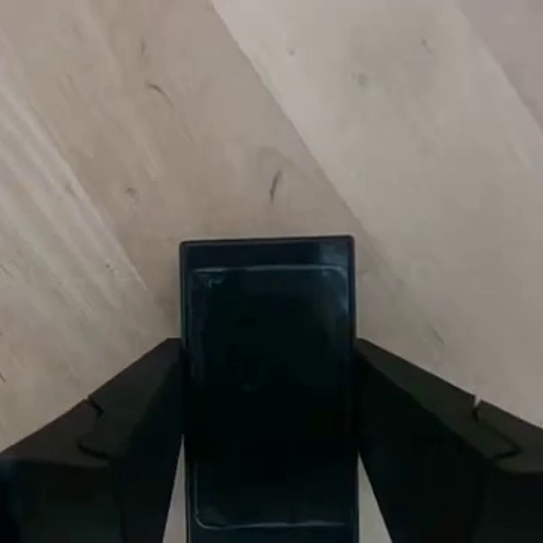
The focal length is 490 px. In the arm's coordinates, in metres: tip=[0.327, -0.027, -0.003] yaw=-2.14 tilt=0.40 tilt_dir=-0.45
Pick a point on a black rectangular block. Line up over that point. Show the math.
Black rectangular block: pixel (267, 379)
Where the gripper would land: (263, 356)
Offset right in the picture ≈ 0.000 m
Offset up in the picture ≈ -0.002 m
Picture right, in the arm's axes = (cos(yaw), sin(yaw)) = (cos(-2.14), sin(-2.14)) = (-0.539, -0.842)
Picture up, in the arm's axes = (-sin(yaw), cos(yaw)) = (0.842, -0.539)
Move = offset right × picture right + offset up × picture up = 0.000 × (-0.539, -0.842) + (-0.002) × (0.842, -0.539) = (-0.002, 0.001) m
Goal = tip + move = (0.327, -0.027) + (-0.002, 0.001) = (0.325, -0.026) m
Length of the move = √((-0.002)² + 0.001²) = 0.002 m
Lined up already (within 0.02 m)? 0.002 < 0.02, so yes
